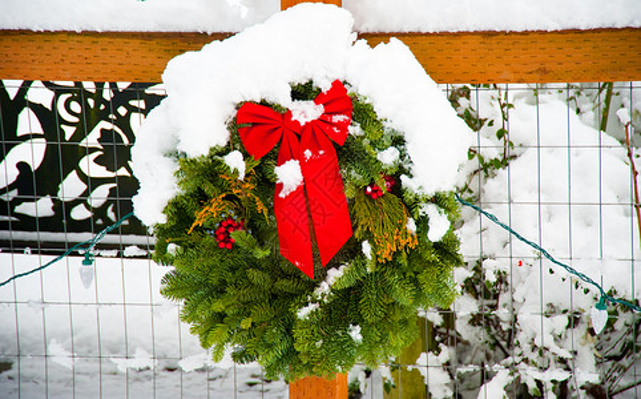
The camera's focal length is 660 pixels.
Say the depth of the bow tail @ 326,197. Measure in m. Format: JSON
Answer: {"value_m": 0.958}
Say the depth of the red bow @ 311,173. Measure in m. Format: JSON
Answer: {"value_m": 0.952}
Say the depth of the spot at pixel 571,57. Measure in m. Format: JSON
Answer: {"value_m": 1.127}
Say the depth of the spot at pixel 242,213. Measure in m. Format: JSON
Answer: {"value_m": 0.990}
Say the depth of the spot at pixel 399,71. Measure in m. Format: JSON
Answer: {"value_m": 0.952}
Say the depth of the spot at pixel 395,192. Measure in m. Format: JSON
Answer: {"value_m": 0.992}
